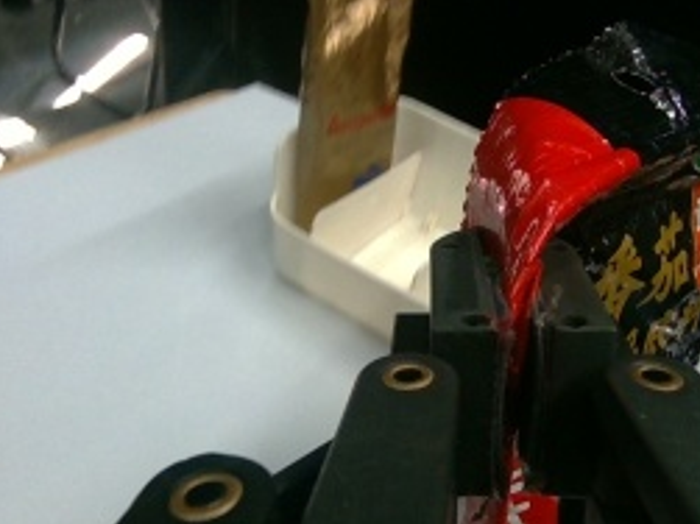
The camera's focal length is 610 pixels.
1. The surface at x=51, y=216 and the surface at x=118, y=104: distance? Use centimeters.
Looks like 143.8 centimeters.
2. Please compute the straight-line distance between the surface at x=492, y=427 and the surface at x=51, y=374. Use centimeters.
About 30.3 centimeters, straight-line.
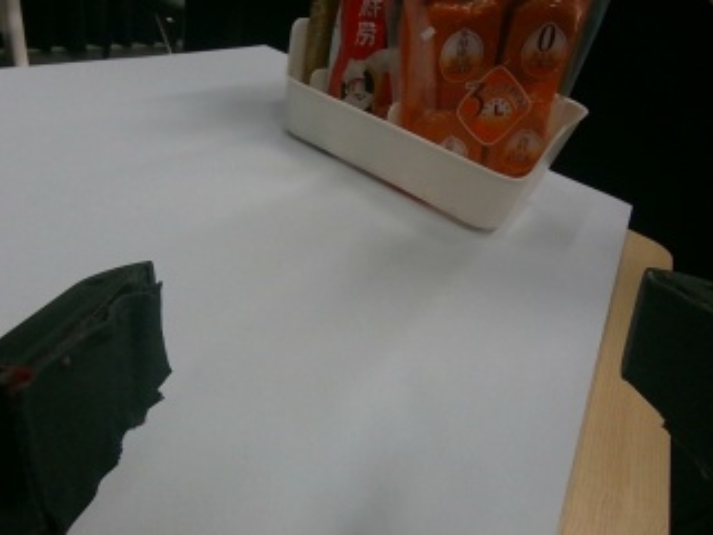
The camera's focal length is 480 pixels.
3. The surface at x=475, y=299 and the surface at x=448, y=431: distance? Use centimeters.
Looks like 10.8 centimeters.
4. Please compute the straight-line distance between the surface at x=139, y=92 and the surface at x=148, y=273. Use centimeters.
About 40.3 centimeters, straight-line.
